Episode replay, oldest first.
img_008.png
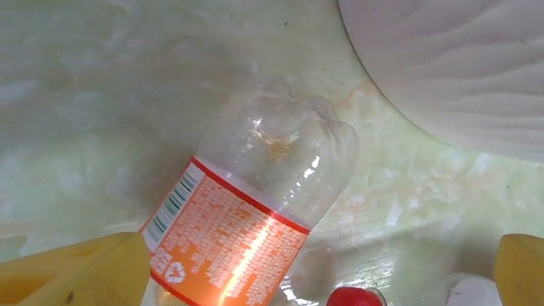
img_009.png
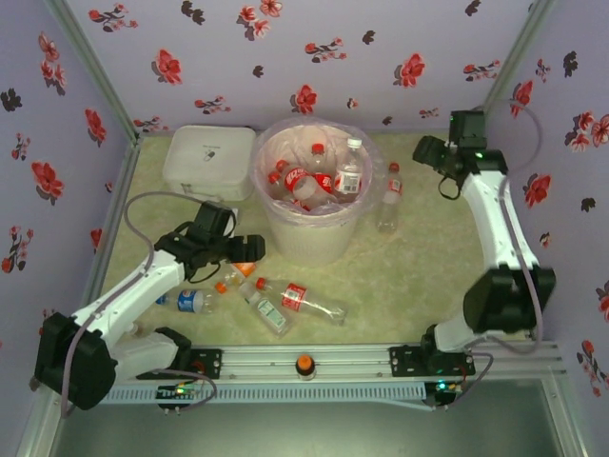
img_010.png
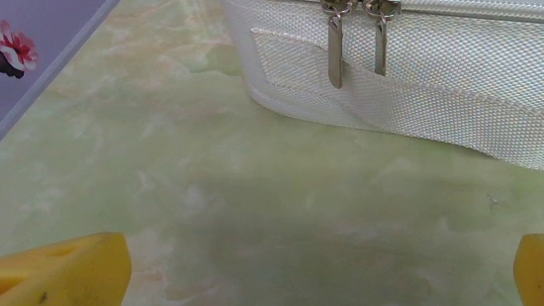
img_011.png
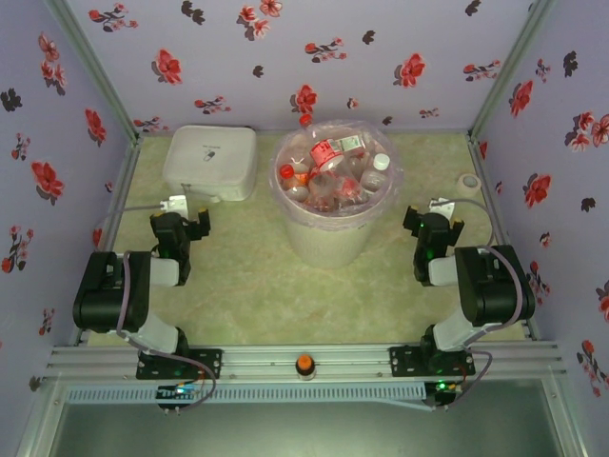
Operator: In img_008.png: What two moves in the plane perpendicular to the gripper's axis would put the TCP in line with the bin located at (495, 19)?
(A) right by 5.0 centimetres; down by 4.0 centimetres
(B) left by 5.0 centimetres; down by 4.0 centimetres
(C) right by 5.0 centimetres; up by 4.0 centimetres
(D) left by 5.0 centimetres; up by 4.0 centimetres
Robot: (C)
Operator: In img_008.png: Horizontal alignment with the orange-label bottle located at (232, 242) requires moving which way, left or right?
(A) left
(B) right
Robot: (A)
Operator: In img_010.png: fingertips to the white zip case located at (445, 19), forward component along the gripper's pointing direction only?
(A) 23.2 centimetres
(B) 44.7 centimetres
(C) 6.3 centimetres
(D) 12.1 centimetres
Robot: (C)
